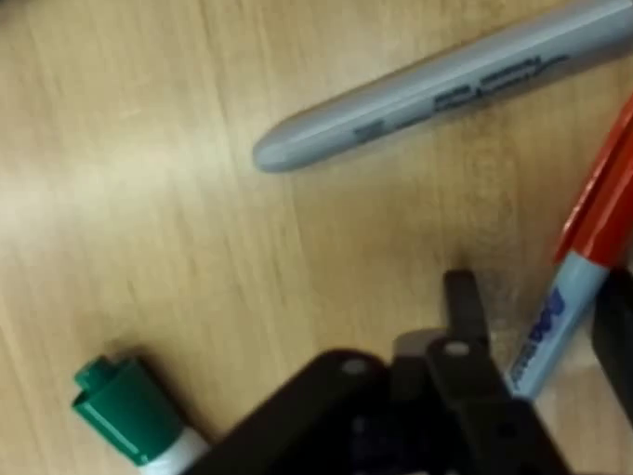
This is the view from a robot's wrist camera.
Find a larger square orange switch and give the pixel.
No larger square orange switch in view
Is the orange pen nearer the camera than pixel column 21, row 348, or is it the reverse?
The orange pen
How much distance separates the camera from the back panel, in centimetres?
No back panel visible
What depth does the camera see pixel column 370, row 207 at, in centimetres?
16 cm
